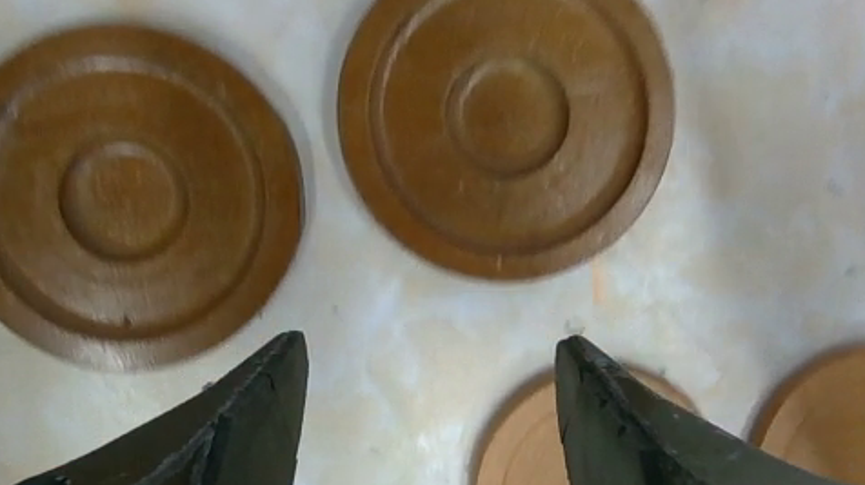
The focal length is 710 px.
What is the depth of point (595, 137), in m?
0.23
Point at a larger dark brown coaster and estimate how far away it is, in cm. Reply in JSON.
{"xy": [120, 178], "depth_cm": 22.5}
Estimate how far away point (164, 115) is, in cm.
22.1
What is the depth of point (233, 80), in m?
0.22
